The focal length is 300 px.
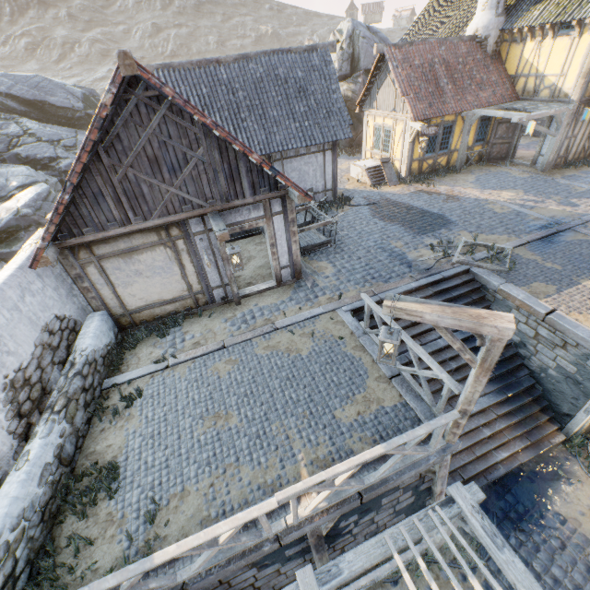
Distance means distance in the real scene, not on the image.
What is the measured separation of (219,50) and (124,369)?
2853 inches

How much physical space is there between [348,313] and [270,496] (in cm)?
476

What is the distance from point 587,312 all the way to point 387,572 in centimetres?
779

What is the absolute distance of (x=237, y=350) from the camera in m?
7.59

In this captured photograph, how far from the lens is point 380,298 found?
8602 millimetres

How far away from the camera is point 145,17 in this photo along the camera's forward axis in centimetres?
6412

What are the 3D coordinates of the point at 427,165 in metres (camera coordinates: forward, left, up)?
(15.90, -7.13, 6.98)

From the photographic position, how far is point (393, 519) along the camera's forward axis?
621 cm

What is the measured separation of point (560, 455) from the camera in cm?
791

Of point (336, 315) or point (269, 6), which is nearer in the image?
point (336, 315)

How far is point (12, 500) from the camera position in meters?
4.41

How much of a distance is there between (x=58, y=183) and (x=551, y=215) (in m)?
23.4

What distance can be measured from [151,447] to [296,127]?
11.7m

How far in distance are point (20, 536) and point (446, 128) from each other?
2000 centimetres

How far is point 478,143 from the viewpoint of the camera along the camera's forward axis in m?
16.3

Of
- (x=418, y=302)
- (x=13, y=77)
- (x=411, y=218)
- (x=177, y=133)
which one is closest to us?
(x=418, y=302)

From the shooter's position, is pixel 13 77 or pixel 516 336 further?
pixel 13 77

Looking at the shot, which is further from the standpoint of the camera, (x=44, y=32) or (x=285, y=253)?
(x=44, y=32)

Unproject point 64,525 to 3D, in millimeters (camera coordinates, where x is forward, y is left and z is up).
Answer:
(4926, 3841, -3841)

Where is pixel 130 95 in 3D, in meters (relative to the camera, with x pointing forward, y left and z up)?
(5.49, 3.06, 3.72)

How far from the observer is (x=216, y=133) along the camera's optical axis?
6.02 m

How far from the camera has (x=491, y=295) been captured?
353 inches

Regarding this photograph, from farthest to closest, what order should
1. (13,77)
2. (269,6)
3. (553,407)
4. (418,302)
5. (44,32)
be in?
1. (269,6)
2. (44,32)
3. (13,77)
4. (553,407)
5. (418,302)
